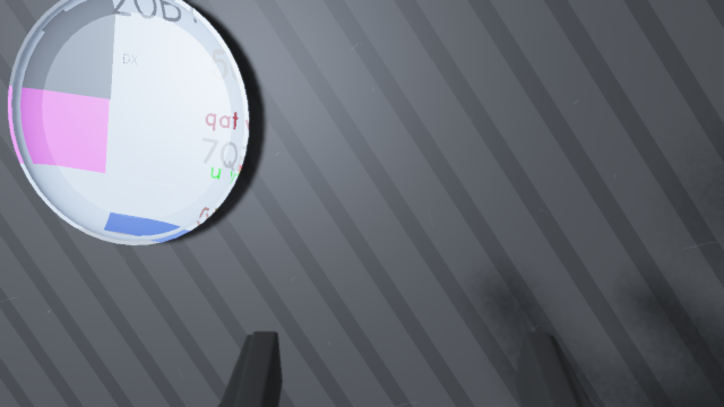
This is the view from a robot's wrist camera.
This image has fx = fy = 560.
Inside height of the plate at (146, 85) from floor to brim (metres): 0.010
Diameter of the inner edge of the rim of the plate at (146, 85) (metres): 0.135
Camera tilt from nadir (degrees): 12
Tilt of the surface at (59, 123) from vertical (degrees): 90
